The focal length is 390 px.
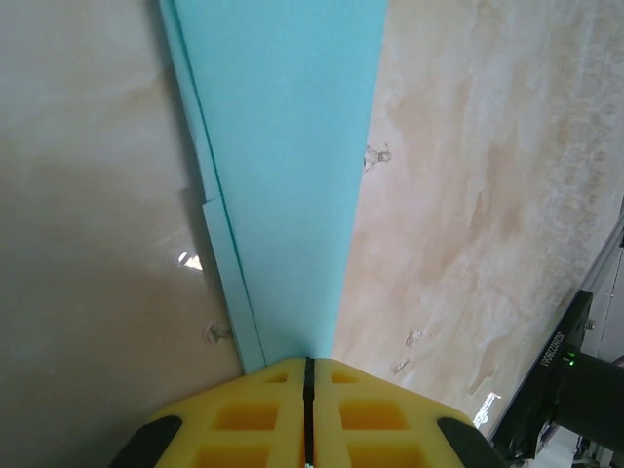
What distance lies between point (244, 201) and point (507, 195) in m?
0.141

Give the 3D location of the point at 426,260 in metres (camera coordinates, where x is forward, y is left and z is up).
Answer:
(0.129, -0.041, -0.008)

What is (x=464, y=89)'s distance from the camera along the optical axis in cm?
12.0

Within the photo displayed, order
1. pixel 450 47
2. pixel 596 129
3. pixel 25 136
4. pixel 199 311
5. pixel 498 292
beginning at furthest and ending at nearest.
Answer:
pixel 596 129 > pixel 498 292 > pixel 450 47 > pixel 199 311 > pixel 25 136

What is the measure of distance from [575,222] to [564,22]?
162 millimetres

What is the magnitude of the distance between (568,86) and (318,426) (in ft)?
0.715

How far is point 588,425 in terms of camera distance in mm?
283

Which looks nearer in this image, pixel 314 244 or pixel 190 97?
pixel 190 97

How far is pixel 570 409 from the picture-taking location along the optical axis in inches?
11.39

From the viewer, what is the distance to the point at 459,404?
7.40 inches

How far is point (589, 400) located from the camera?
0.929 ft

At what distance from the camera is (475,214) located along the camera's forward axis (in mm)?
148

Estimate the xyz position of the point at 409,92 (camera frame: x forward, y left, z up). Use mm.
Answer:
(100, -27, 38)

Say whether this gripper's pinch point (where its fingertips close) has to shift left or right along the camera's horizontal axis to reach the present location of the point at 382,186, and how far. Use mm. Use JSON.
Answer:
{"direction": "right", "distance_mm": 20}

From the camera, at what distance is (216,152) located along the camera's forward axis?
0.063m

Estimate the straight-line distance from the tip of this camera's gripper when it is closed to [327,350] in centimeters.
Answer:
0.8

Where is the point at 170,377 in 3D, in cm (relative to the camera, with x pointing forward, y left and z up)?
(7.0, 2.5, -2.6)

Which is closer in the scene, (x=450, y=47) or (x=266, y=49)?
(x=266, y=49)

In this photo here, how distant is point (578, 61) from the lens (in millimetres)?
197

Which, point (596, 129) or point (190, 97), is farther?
point (596, 129)

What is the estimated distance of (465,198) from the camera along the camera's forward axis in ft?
0.455

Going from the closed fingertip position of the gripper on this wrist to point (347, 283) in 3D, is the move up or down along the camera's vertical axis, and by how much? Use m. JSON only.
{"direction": "up", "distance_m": 0.022}

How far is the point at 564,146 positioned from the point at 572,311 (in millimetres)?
198

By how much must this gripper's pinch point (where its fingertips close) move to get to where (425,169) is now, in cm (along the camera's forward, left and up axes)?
(2.1, -3.5, 5.5)

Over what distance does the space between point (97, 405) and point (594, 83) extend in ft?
0.957

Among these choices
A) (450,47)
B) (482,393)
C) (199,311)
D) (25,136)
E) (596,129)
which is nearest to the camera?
(25,136)

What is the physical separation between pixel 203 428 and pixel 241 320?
21 mm
